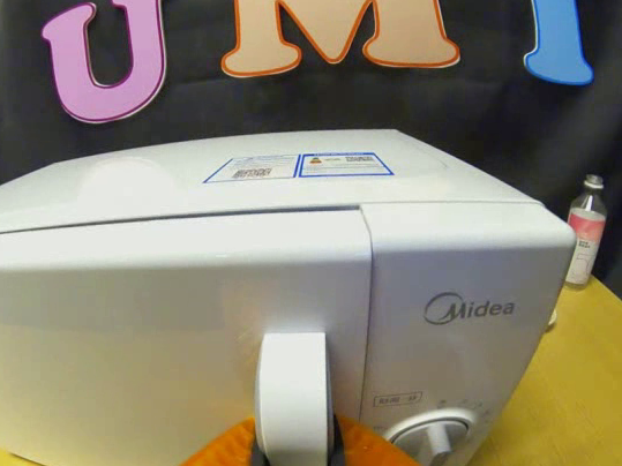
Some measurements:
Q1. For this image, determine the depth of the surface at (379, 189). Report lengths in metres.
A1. 0.130

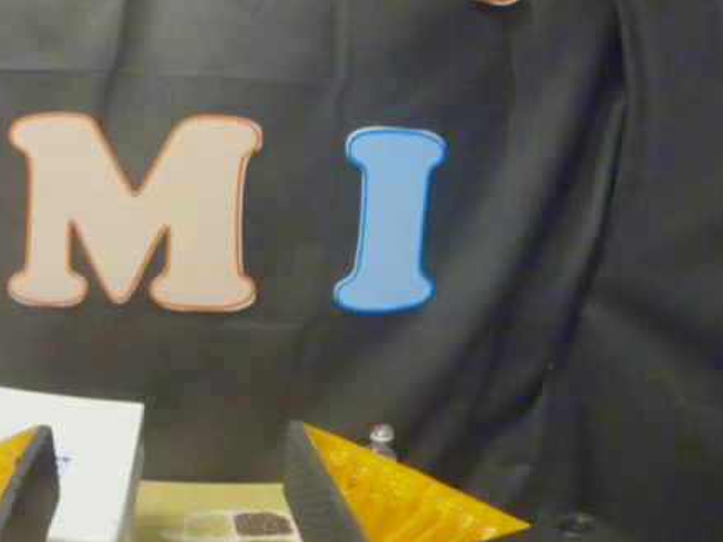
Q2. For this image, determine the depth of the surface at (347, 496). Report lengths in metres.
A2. 0.121

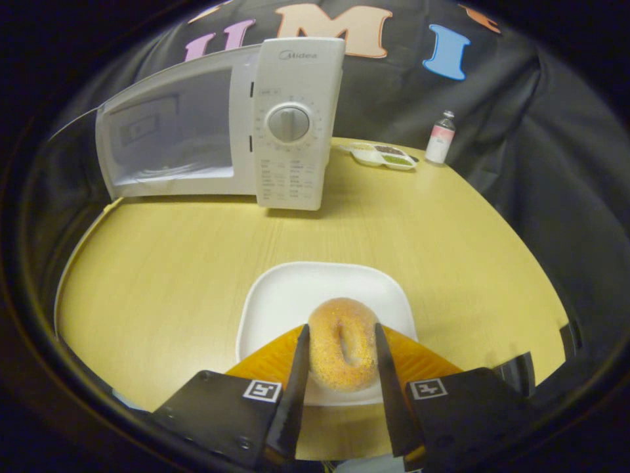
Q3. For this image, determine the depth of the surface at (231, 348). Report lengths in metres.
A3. 0.145

